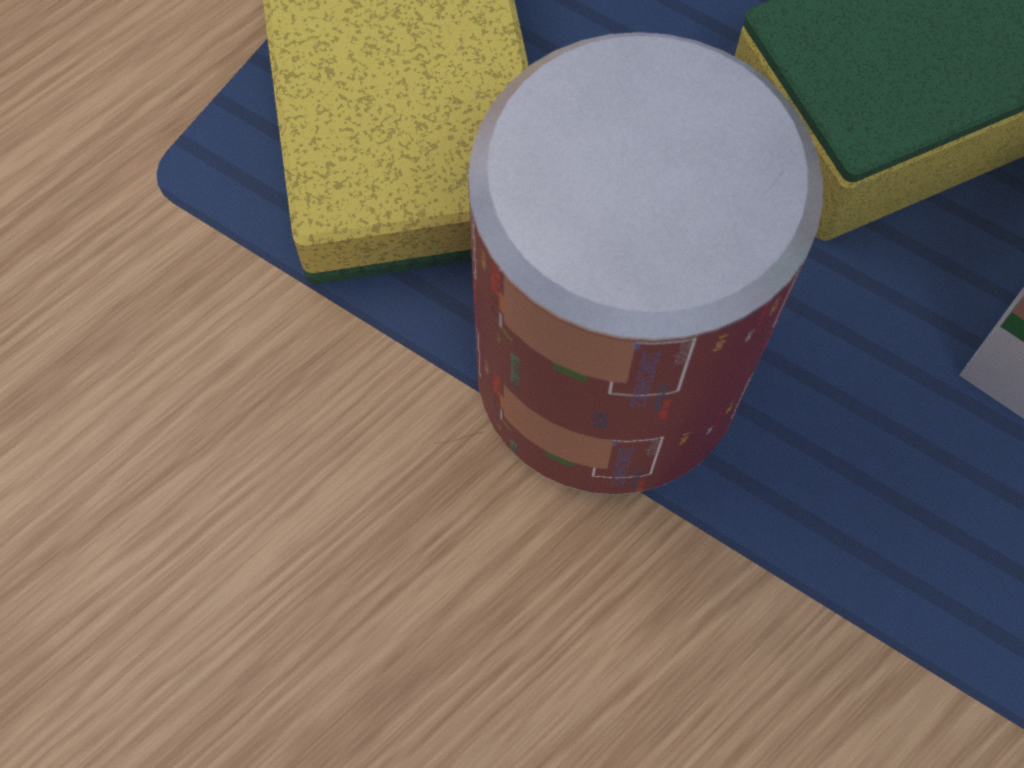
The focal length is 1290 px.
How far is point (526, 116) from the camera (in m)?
0.271
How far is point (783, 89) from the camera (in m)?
0.366
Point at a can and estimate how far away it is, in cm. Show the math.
Location: (632, 253)
Opposite edges: (468, 188), (773, 327)
Size in pixels = √((773 − 468)² + (327 − 188)²) = 335 px
Physical size ≈ 7.2 cm
Distance from the camera = focal length × physical size ÷ size in pixels = 1290 × 7.2 ÷ 335 = 27.7 cm
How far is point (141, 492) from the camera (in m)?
0.354
